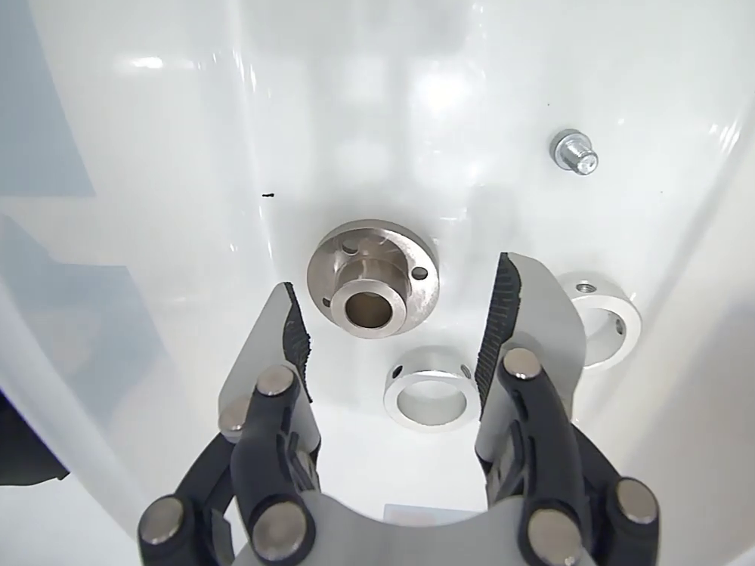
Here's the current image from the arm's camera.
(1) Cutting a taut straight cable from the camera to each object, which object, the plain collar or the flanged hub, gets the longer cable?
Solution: The plain collar
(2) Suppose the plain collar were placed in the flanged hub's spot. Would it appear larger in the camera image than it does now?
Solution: Yes
